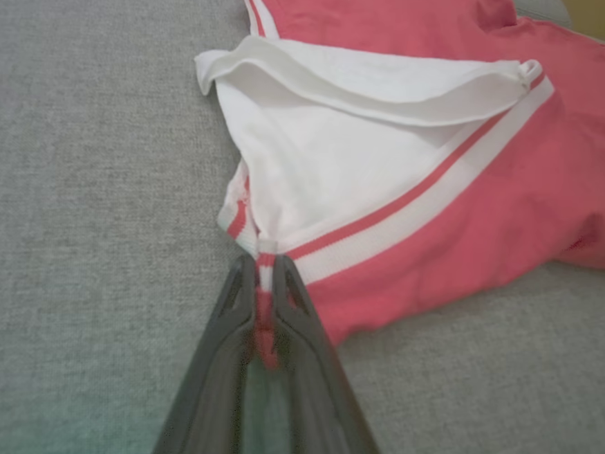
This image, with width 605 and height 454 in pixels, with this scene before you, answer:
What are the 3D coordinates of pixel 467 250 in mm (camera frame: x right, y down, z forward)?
(57, 8, 123)

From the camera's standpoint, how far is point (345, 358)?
0.100 metres

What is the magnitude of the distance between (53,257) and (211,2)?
170 mm

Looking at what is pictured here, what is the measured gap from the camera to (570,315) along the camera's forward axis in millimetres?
134

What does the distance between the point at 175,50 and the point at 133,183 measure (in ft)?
0.261

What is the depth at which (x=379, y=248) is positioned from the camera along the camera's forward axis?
0.368 ft

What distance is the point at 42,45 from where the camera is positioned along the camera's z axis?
0.132 metres

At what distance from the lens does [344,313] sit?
10.1 cm

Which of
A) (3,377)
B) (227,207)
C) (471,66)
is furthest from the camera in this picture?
(471,66)

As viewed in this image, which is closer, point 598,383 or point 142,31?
point 598,383

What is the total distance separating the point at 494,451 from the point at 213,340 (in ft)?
0.298

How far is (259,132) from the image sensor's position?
0.408 feet

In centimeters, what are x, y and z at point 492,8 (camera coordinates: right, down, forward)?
(13.4, -15.5, 25.4)

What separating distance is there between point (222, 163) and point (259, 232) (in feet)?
0.108

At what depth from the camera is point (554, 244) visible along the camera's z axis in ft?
0.427

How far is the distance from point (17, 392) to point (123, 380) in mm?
24

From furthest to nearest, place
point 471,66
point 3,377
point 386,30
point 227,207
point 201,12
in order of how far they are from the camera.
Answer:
point 386,30, point 201,12, point 471,66, point 227,207, point 3,377

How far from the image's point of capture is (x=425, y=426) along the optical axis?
9.8 cm

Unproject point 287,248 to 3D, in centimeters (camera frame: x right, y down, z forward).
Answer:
(-0.5, 0.7, 10.6)

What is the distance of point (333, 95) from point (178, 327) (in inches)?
4.18

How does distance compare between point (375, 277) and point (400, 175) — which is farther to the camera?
point (400, 175)

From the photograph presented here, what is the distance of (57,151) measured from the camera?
105mm
